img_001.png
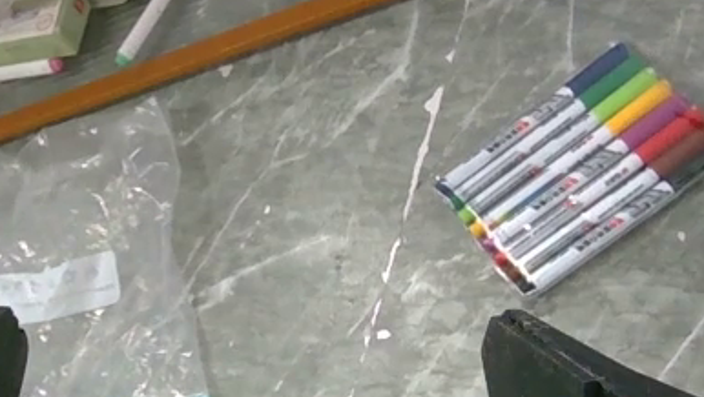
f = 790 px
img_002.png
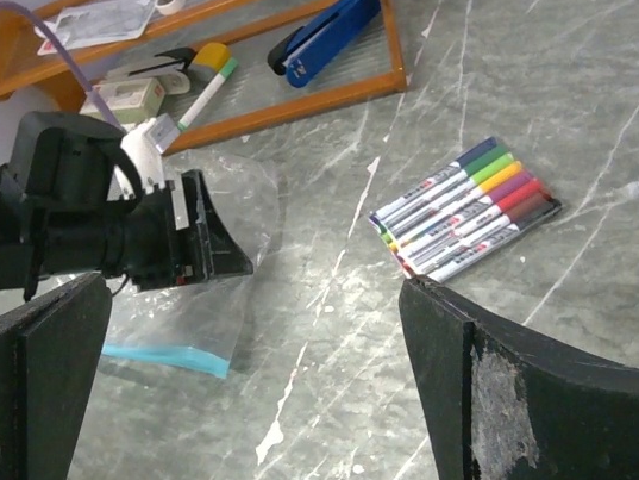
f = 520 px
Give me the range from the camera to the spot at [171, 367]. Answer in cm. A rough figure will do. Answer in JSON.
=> {"result_cm": 52}
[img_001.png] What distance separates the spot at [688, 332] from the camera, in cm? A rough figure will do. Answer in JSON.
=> {"result_cm": 43}
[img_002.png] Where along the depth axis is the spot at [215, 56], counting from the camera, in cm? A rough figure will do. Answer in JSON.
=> {"result_cm": 67}
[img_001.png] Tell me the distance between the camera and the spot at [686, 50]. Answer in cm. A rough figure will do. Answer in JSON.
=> {"result_cm": 50}
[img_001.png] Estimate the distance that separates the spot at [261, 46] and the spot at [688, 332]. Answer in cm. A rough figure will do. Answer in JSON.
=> {"result_cm": 36}
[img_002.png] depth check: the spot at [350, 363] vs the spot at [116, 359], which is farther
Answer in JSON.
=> {"result": "spot at [116, 359]"}
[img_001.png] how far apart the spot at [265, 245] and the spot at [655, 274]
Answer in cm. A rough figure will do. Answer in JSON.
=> {"result_cm": 25}
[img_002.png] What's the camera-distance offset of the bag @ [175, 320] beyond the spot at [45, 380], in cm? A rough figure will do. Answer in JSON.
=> {"result_cm": 45}
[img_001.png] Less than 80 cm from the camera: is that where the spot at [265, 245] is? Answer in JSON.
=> {"result": true}
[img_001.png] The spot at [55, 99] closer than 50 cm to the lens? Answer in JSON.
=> {"result": false}
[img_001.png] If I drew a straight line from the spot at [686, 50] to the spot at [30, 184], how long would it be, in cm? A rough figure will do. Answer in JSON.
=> {"result_cm": 50}
